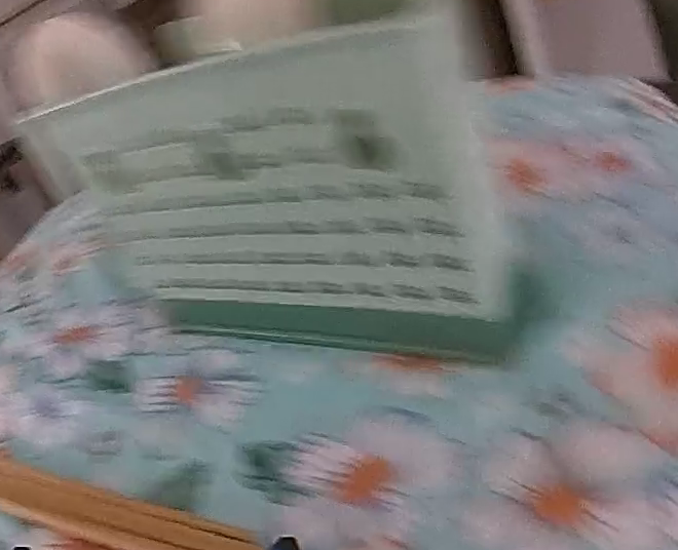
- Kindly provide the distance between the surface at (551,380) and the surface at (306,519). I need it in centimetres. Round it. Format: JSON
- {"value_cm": 11}
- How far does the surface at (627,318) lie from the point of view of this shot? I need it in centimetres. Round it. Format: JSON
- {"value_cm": 24}
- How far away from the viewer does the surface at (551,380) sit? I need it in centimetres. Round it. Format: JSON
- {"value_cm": 23}
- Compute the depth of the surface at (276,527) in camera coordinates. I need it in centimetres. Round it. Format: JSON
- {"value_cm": 21}
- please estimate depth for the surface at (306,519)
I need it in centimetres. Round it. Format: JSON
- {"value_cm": 21}
